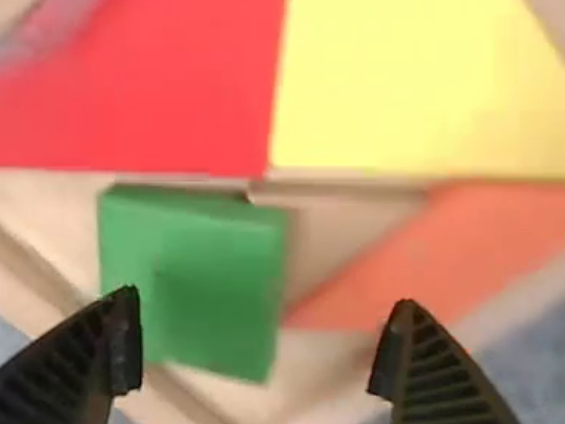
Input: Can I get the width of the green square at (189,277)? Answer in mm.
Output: 36 mm
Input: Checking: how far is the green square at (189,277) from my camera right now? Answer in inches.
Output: 5.0 in
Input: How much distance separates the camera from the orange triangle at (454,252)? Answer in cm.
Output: 13.1 cm
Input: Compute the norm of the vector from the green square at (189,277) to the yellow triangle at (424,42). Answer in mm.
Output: 59 mm
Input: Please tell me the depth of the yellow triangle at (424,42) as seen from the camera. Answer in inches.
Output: 4.4 in
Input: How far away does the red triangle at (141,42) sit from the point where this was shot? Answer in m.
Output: 0.112 m
